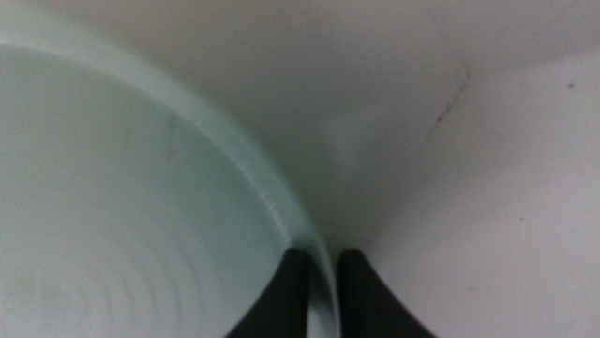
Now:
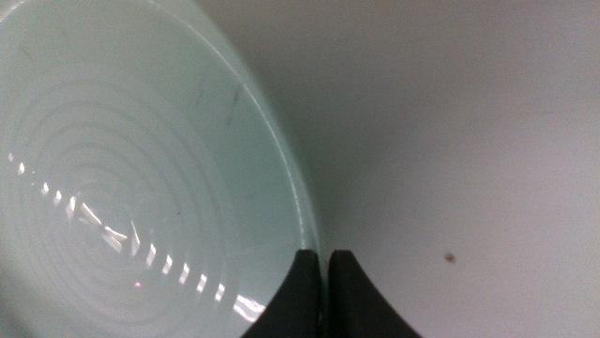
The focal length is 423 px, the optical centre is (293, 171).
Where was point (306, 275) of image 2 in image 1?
on the gripper
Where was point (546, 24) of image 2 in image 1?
out of view
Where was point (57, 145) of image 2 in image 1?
out of view
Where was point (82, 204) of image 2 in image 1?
out of view
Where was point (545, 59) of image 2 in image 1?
out of view
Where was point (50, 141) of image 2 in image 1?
out of view
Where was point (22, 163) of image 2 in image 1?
out of view
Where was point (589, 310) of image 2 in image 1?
out of view
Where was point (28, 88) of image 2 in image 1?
out of view
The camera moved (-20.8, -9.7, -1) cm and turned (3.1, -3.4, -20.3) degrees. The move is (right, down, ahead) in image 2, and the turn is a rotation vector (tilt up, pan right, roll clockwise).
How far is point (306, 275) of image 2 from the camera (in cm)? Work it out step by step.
Same point in image 1: it moves with the camera, so can't triangulate
Depth ≈ 10.0 cm
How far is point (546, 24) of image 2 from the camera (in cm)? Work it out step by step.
Same point in image 1: out of view, so can't triangulate
Depth ≈ 12.4 cm
